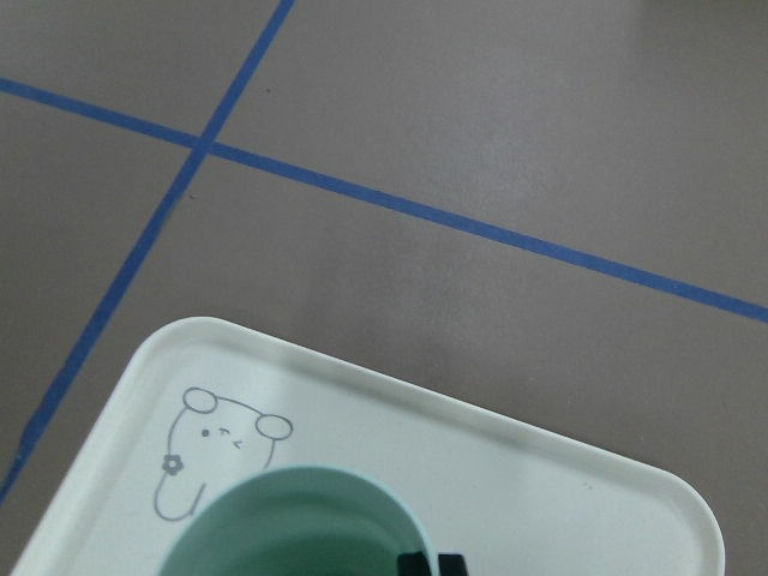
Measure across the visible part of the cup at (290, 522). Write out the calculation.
Actual size ≈ 7.0 cm
Opposite edges: (193, 522), (412, 522)
Size in the image = 412 − 193 = 219 px
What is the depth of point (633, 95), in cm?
35.9
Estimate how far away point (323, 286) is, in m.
0.294
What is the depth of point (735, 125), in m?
0.351
